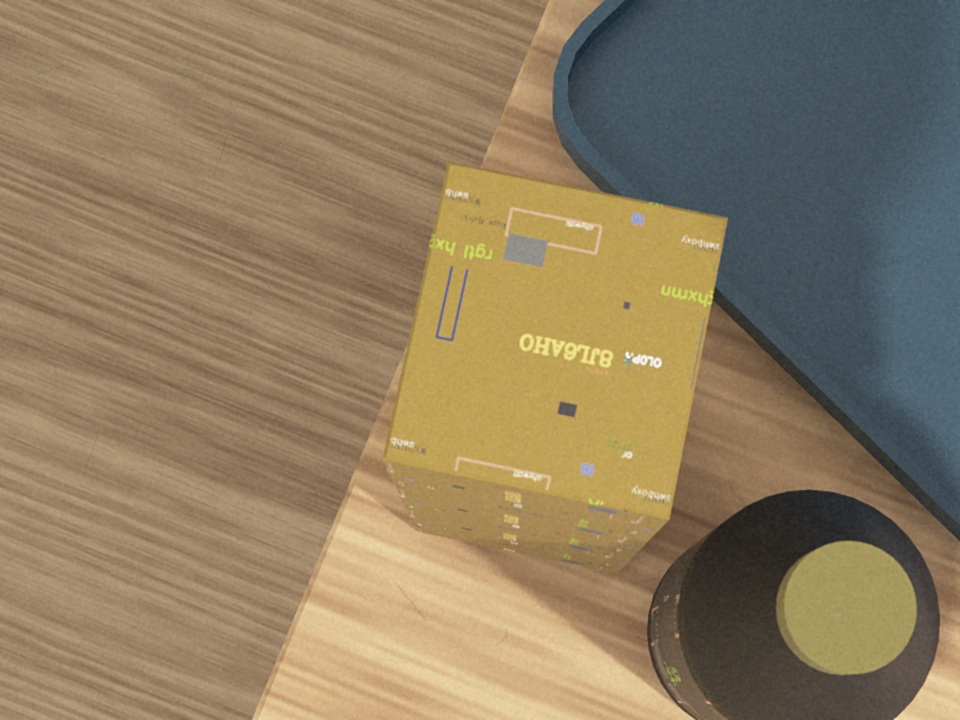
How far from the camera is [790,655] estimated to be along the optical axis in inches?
18.25

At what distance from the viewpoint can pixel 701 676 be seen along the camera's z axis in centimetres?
49.4

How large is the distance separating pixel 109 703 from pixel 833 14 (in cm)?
85.4

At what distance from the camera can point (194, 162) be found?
4.599ft

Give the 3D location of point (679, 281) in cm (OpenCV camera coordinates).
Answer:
(4.5, -1.8, 44.1)

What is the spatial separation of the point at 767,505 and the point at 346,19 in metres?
0.978

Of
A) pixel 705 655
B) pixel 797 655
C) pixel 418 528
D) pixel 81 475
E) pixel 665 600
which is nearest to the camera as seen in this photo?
pixel 797 655

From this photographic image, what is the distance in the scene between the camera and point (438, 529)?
59.9cm

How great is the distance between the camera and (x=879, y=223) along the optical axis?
640 millimetres

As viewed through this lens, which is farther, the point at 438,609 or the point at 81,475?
the point at 81,475

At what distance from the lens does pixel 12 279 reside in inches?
54.66

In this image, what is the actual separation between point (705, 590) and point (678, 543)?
5.31 inches

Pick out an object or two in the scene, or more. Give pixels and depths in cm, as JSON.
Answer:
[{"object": "box", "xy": [551, 367], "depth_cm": 43.8}]

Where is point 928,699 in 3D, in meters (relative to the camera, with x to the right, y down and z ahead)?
(0.141, 0.107, 0.617)

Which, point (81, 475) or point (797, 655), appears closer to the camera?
point (797, 655)

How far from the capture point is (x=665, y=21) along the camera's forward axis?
65.2 centimetres

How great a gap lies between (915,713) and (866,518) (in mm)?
149

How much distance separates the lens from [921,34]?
2.135ft
